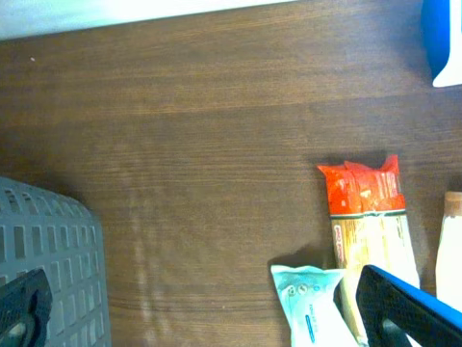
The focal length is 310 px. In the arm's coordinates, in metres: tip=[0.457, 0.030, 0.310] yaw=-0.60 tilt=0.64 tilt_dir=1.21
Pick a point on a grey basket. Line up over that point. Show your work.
Grey basket: pixel (17, 227)
Spot straight below the gripper: (246, 239)
Error right in the picture ≈ -0.182 m
Error up in the picture ≈ 0.014 m
Picture right, in the arm's axes = (cos(yaw), sin(yaw)) = (cos(-0.60), sin(-0.60)) = (0.825, -0.565)
Picture up, in the arm's axes = (-sin(yaw), cos(yaw)) = (0.565, 0.825)
Move = error right × picture right + error up × picture up = -0.182 × (0.825, -0.565) + 0.014 × (0.565, 0.825) = (-0.142, 0.114) m
New position = tip + move = (0.457, 0.030) + (-0.142, 0.114) = (0.315, 0.144) m
Distance to move = √((-0.142)² + 0.114²) = 0.182 m
Lined up to begin with (within 0.02 m)? 0.182 ≥ 0.02, so no
